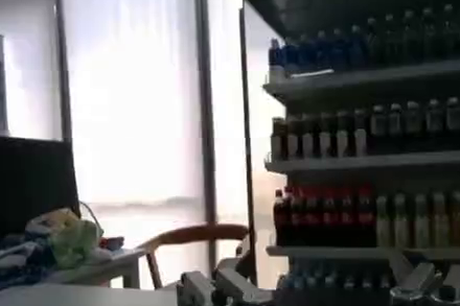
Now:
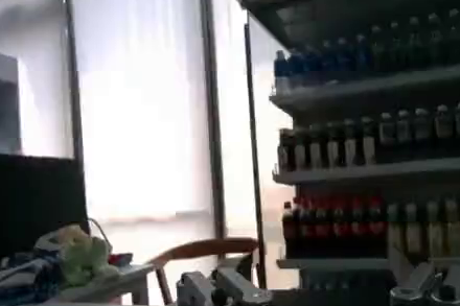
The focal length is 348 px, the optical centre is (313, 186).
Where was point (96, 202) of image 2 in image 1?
[86, 185]
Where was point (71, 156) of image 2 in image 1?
[59, 138]
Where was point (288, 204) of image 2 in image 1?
[279, 192]
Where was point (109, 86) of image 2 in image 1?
[99, 68]
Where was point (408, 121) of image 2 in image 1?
[399, 114]
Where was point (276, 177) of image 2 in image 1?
[268, 165]
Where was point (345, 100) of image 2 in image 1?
[338, 91]
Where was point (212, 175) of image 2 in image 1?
[204, 162]
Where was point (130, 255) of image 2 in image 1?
[121, 239]
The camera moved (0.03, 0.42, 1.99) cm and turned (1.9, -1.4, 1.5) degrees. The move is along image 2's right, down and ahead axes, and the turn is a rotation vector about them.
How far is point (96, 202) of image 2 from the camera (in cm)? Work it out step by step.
In image 1: (86, 185)
Lens distortion: small
Corrected for the turn = (86, 185) rotated by (-1.9, 1.4, -1.5) degrees = (98, 202)
Disparity in x = 98 - 96 = 2 px, too small to triangulate
Depth by eye ~ 252.6 cm
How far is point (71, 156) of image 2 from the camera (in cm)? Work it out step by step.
In image 1: (59, 138)
Lens distortion: small
Corrected for the turn = (59, 138) rotated by (-1.9, 1.4, -1.5) degrees = (72, 157)
Disparity in x = 72 - 71 = 1 px, too small to triangulate
Depth by eye ~ 258.5 cm
